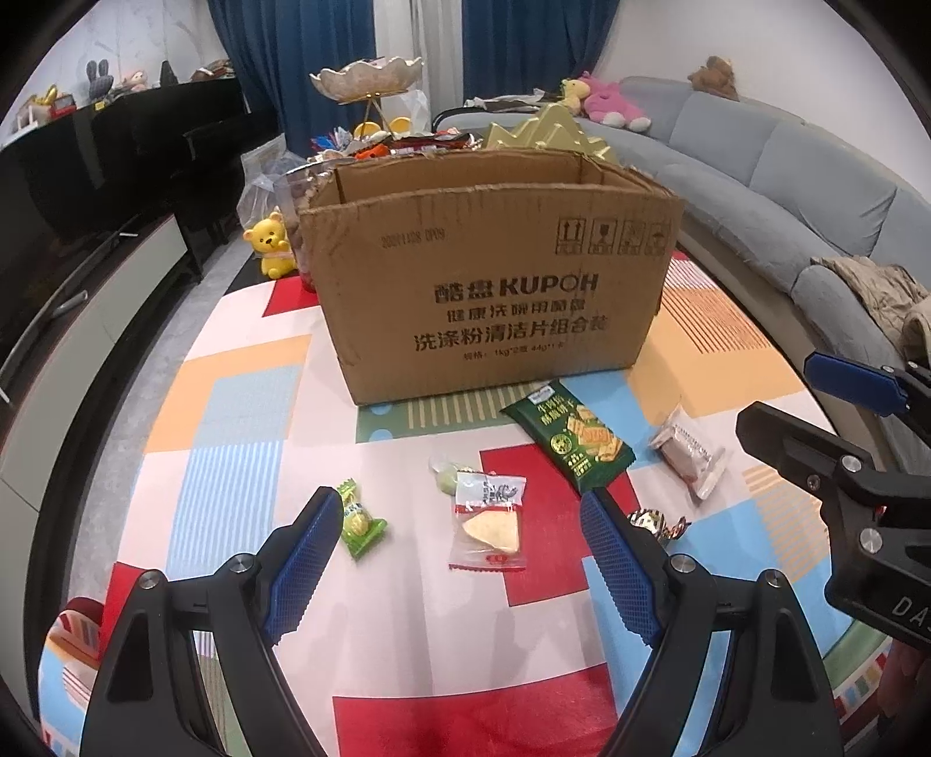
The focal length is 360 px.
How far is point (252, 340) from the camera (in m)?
0.335
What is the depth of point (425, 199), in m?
0.156
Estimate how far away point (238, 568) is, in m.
0.066
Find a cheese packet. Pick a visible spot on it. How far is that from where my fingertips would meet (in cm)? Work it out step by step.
Where the fingertips would meet: pixel (460, 489), depth ≈ 13.1 cm
Cheese packet: pixel (489, 503), depth ≈ 20.5 cm
Ahead = object depth − fingertip depth = 20.5 − 13.1 = 7.4 cm
Right of the fingertips ≈ 1.7 cm
Down from the fingertips ≈ 2.9 cm
Total distance = √(ahead² + right² + down²) = √(7.4² + 1.7² + 2.9²) = 8.1 cm
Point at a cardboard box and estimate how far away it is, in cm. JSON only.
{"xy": [457, 272], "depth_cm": 19.1}
